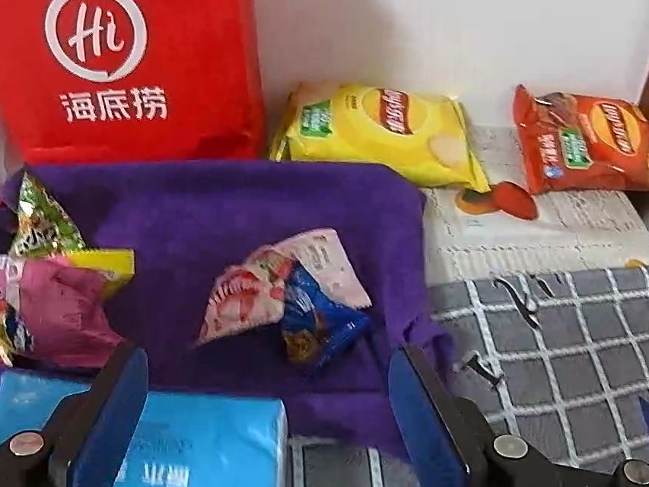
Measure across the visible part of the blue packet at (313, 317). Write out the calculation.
True span: about 4.2 cm
Endpoints: (287, 352), (329, 297)
Span in pixels = sqrt((329 - 287)^2 + (352 - 297)^2) = 69 px
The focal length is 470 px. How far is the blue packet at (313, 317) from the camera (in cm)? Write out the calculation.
Depth = focal length * true span / span in pixels = 470 * 4.2 / 69 = 28.6 cm
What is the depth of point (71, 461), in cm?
6.9
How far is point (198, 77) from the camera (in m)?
0.332
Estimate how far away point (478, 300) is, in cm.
29.9
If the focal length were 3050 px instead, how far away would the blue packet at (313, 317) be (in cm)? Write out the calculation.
Depth = focal length * true span / span in pixels = 3050 * 4.2 / 69 = 185.7 cm
